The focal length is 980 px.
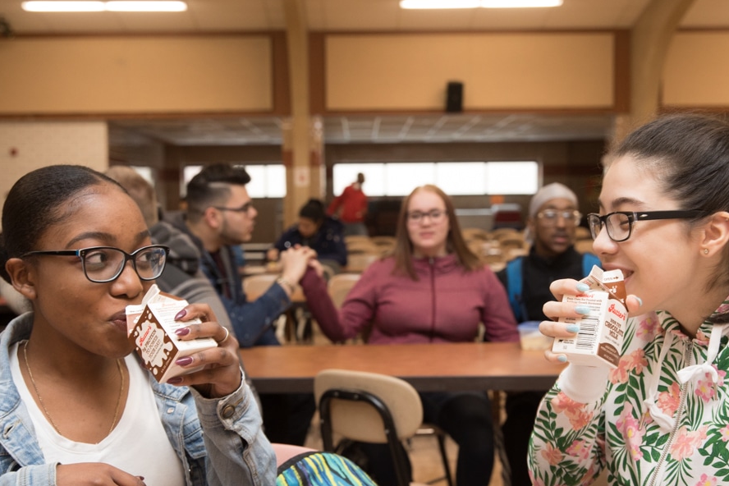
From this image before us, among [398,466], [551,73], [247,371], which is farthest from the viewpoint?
[551,73]

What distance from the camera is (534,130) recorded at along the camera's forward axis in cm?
2051

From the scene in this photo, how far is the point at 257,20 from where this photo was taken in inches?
527

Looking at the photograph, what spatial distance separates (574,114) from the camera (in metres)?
13.9

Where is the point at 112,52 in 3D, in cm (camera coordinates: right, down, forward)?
(-347, -260, 1372)

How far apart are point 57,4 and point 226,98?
246 cm

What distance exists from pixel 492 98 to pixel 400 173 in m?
9.25

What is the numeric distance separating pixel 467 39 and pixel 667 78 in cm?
281

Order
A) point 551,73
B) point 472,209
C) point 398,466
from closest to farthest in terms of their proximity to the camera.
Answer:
point 398,466 < point 551,73 < point 472,209

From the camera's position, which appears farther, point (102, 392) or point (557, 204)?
point (557, 204)

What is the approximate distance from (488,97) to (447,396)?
10.5 metres

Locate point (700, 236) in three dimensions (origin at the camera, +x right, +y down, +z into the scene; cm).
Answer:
(50, -1, 144)

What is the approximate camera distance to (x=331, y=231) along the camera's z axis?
925 centimetres

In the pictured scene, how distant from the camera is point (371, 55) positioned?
13795 millimetres

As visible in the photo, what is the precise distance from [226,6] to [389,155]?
33.4 feet

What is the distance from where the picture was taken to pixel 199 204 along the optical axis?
3.92 metres

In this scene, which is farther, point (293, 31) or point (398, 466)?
point (293, 31)

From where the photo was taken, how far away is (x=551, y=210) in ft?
13.3

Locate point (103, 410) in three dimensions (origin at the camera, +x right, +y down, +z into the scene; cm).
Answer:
(-42, 27, 156)

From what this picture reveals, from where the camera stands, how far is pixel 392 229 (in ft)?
67.8

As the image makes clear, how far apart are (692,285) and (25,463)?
40.5 inches

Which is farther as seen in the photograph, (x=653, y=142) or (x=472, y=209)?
(x=472, y=209)

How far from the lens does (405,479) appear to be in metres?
2.71
